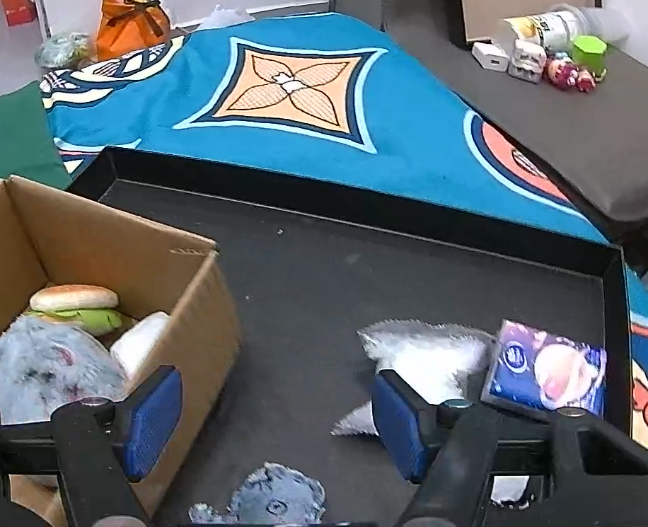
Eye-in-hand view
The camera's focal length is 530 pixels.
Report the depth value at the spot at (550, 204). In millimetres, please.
Seen from the camera, the spot at (550, 204) lies at a depth of 386 mm.

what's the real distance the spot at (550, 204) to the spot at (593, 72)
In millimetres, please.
Going straight from the spot at (550, 204) to the spot at (593, 72) covers 355 mm.

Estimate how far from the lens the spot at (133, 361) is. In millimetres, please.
The estimated depth of the spot at (133, 361) from the camera is 250 mm.

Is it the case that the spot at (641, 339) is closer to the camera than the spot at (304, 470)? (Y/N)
N

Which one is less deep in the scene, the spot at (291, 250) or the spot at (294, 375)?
Between the spot at (294, 375) and the spot at (291, 250), the nearer to the camera turns out to be the spot at (294, 375).

